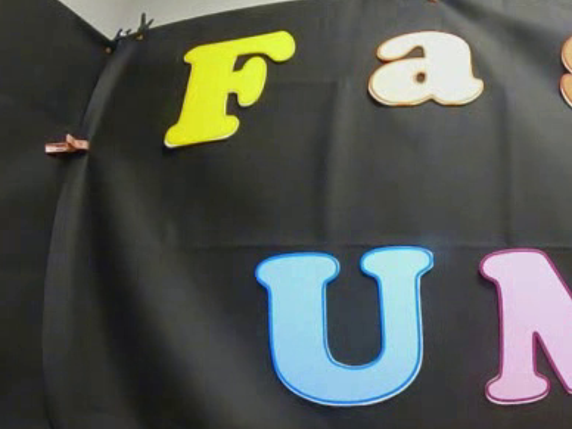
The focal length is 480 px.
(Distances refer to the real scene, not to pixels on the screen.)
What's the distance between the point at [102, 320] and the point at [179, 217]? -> 29.0 centimeters
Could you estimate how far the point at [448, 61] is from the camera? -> 97.0 centimeters
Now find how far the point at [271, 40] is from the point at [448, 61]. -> 42.1 centimeters
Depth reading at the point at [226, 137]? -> 102.5 centimeters
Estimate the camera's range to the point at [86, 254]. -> 102.6 centimeters
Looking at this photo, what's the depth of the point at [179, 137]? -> 106.3 centimeters
